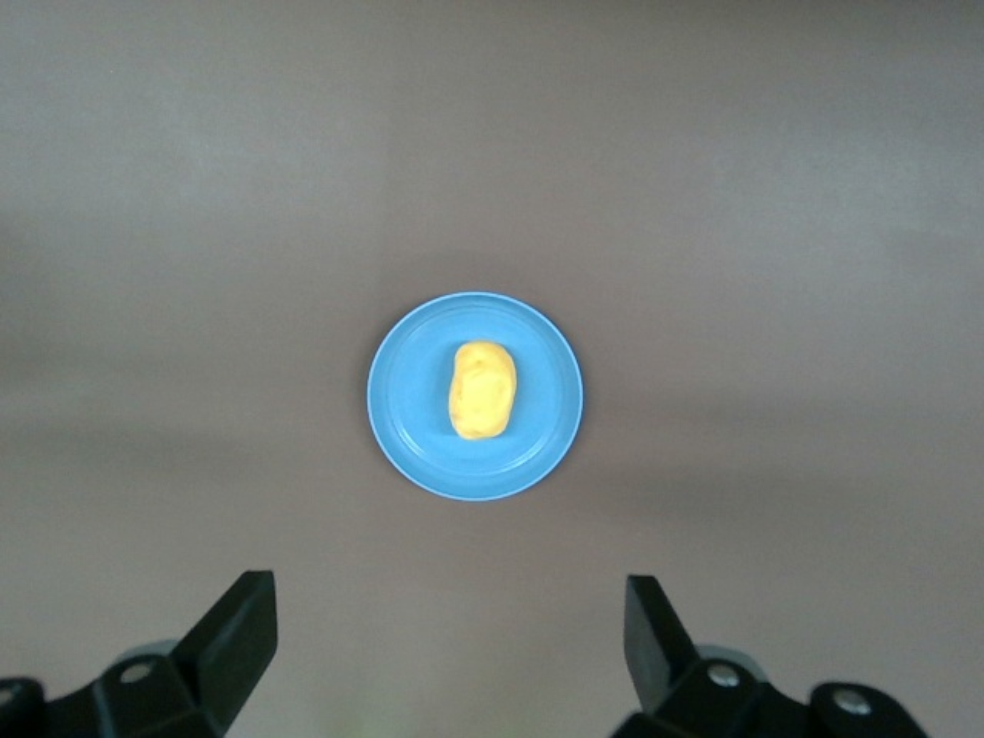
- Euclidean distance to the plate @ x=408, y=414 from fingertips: 16.1 inches.
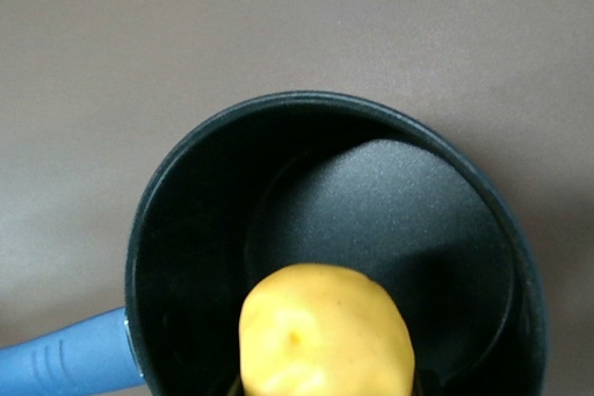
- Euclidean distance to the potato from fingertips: 1.4 inches.
